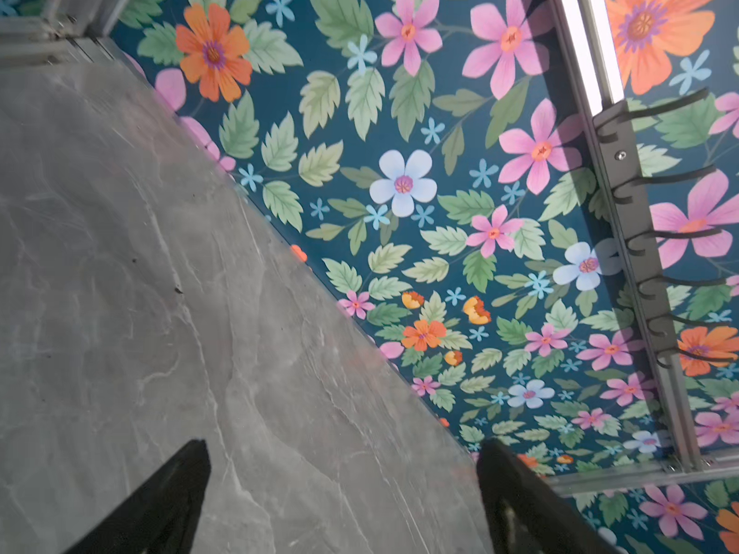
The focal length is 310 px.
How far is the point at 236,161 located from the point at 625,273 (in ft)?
1.812

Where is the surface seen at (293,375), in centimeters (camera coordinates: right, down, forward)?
(-8.9, 10.6, 34.7)

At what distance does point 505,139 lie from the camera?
0.390 meters

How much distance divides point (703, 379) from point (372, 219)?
25.75 inches

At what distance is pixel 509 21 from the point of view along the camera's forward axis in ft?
1.070

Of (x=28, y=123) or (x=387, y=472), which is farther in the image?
(x=387, y=472)

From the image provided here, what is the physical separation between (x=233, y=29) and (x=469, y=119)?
0.285 metres

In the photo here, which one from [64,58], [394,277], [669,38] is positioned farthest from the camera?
[394,277]

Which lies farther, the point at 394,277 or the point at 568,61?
the point at 394,277

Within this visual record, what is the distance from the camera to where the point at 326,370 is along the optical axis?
0.403 meters

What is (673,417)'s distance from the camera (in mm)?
617

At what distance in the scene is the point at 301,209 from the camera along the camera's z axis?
447mm

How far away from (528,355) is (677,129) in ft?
1.211

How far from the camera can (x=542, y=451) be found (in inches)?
30.28

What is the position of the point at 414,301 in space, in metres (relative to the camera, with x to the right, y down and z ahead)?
(0.073, 0.039, 0.535)

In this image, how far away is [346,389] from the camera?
423 millimetres

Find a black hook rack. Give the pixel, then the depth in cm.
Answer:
(641, 240), 41.0 cm

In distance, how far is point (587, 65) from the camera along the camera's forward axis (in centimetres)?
31.7
